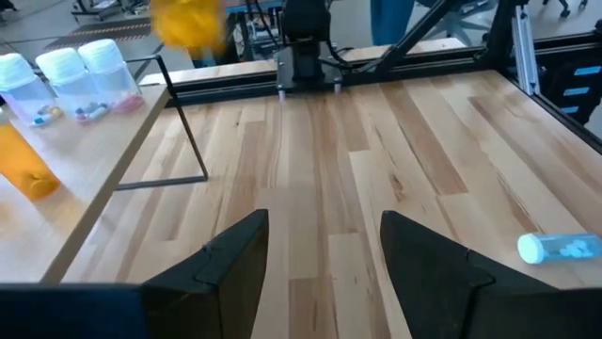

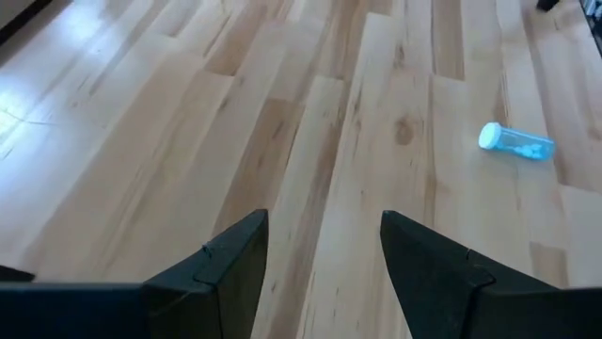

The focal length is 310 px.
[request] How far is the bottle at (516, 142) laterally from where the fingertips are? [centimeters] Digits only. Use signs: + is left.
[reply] -20.1
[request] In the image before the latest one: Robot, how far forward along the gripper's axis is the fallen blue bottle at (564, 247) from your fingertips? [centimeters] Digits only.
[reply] 14.6
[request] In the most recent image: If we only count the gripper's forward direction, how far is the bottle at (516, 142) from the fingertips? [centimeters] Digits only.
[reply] 19.6
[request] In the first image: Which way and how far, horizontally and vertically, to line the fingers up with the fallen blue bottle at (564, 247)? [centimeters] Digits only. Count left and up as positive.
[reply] (-23.4, -10.7)
